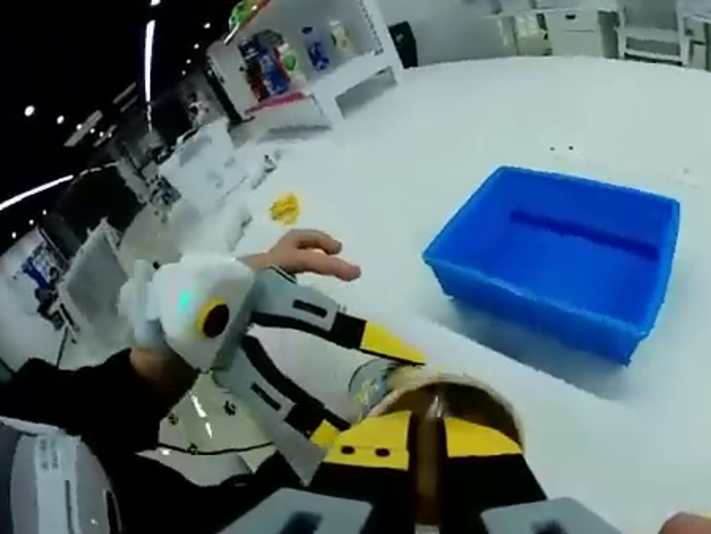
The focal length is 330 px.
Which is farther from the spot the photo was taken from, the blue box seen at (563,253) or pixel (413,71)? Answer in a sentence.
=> Pixel (413,71) is more distant.
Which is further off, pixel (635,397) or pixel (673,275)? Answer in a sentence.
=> Pixel (673,275) is deeper.
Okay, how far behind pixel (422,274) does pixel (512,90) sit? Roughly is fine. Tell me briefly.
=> Around 271 millimeters deeper.
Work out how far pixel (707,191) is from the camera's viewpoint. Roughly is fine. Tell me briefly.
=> About 249 millimeters from the camera.
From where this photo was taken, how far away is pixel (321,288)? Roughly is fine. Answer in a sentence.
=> It's 502 millimeters away.
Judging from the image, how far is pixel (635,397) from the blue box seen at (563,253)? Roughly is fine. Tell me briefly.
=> Looks like 189 millimeters.
